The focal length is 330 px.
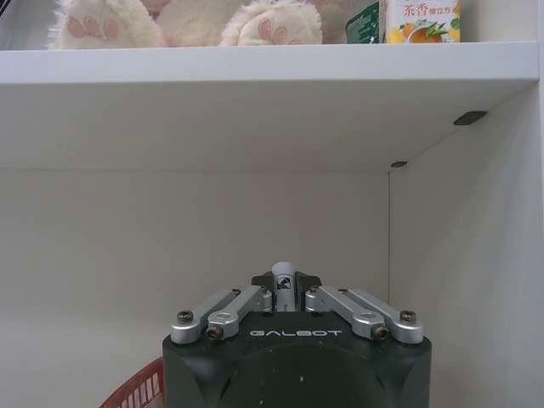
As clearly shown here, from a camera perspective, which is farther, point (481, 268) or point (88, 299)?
point (88, 299)

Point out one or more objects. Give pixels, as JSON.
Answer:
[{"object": "thin grey-white pen", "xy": [284, 279]}]

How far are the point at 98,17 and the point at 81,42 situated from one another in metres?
0.02

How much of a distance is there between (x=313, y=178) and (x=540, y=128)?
0.754 ft

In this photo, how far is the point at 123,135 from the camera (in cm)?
24.8

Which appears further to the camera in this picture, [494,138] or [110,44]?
[110,44]

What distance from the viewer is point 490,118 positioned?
17.6 centimetres

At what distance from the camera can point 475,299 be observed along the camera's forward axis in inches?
7.26

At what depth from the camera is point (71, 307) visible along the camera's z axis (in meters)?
0.37

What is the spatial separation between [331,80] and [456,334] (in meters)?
0.17

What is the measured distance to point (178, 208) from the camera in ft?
1.22

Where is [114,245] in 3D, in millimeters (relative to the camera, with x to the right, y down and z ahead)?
(-173, 42, 373)

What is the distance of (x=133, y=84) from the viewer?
0.16 meters

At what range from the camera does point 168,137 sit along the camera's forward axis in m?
0.25

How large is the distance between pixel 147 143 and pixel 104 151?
0.204ft

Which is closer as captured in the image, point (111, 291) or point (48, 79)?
point (48, 79)

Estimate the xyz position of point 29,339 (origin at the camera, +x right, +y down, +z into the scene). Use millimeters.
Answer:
(-273, 151, 378)

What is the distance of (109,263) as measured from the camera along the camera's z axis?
373mm
